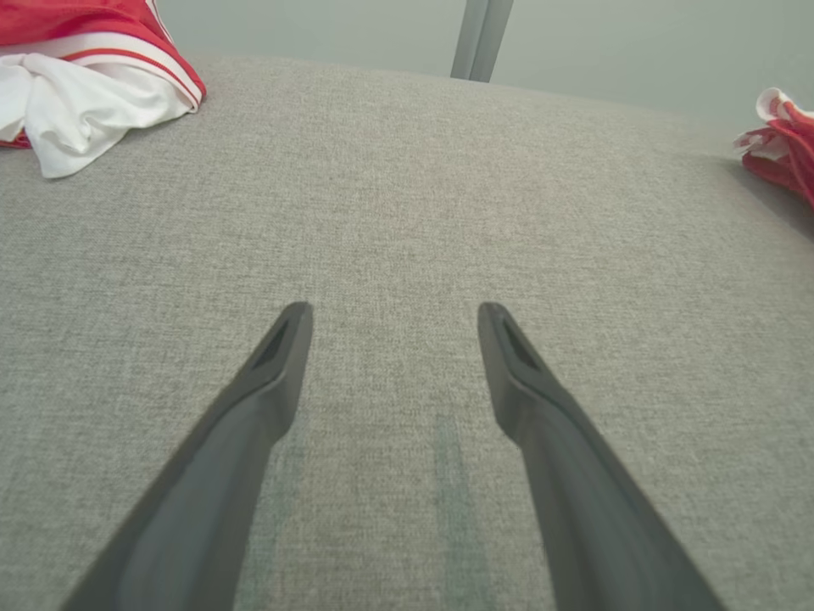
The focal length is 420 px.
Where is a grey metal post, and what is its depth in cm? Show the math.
Position in the image: (482, 38)
Opposite edges: (459, 33), (500, 43)
Apparent span = sqrt((500 - 459)^2 + (43 - 33)^2) = 42 px
Real span ≈ 6.7 cm
Distance = focal length * real span / apparent span = 420 * 6.7 / 42 = 67.0 cm
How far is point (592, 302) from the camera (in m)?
0.174
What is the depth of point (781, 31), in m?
0.629
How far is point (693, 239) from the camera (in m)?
0.214
